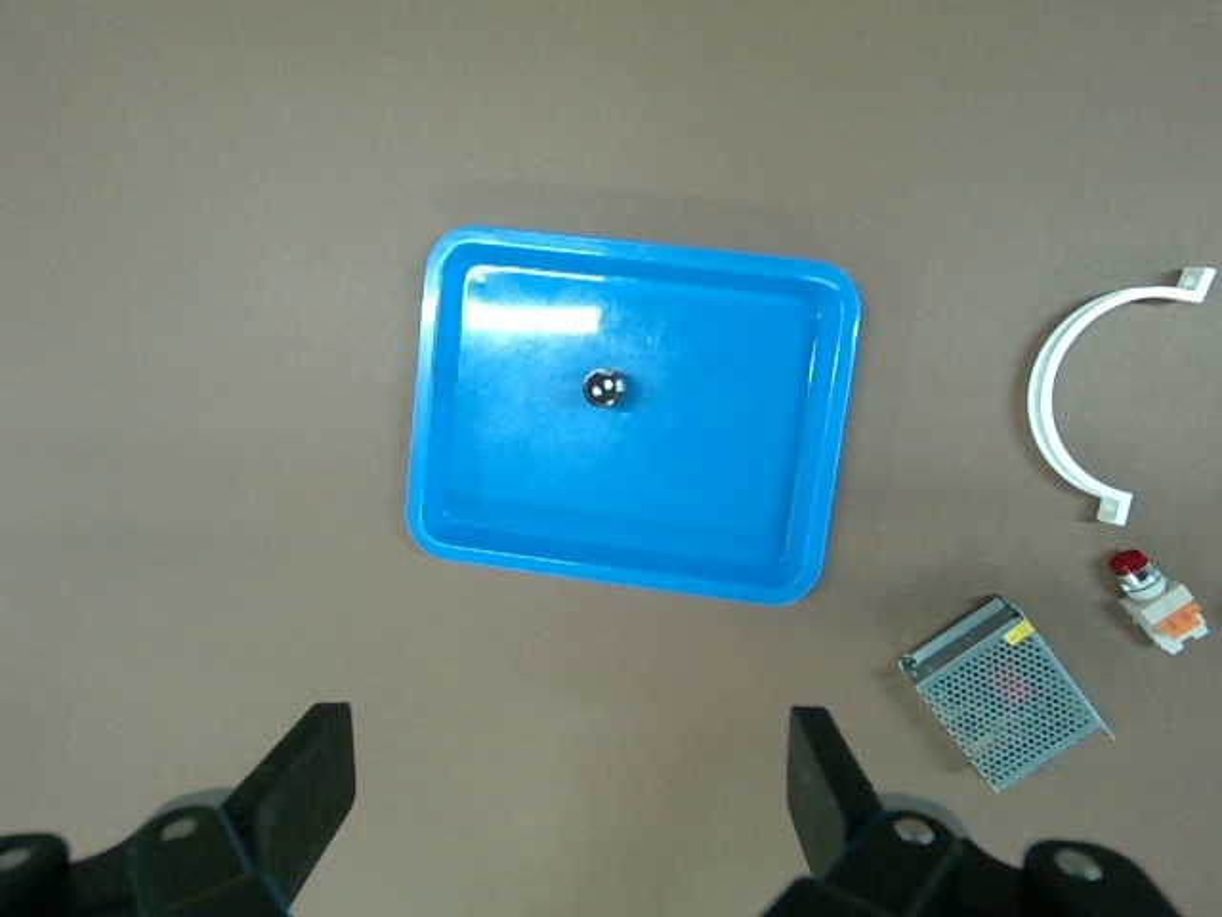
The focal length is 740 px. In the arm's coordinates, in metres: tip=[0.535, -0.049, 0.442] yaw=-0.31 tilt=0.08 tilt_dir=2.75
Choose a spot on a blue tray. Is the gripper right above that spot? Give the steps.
Blue tray: at (676, 469)
Spot straight below the gripper: (649, 497)
Gap right in the picture ~ 0.023 m
Gap up in the picture ~ 0.023 m
Picture right, in the arm's axes = (cos(yaw), sin(yaw)) = (cos(-0.31), sin(-0.31)) = (0.952, -0.305)
Picture up, in the arm's axes = (-sin(yaw), cos(yaw)) = (0.305, 0.952)
Move = gap right * picture right + gap up * picture up = 0.023 * (0.952, -0.305) + 0.023 * (0.305, 0.952) = (0.029, 0.015) m
Goal = tip + move = (0.535, -0.049) + (0.029, 0.015) = (0.564, -0.034) m
Length of the move = sqrt(0.029**2 + 0.015**2) = 0.033 m
Lined up (within 0.02 m)? 0.033 >= 0.02, so no
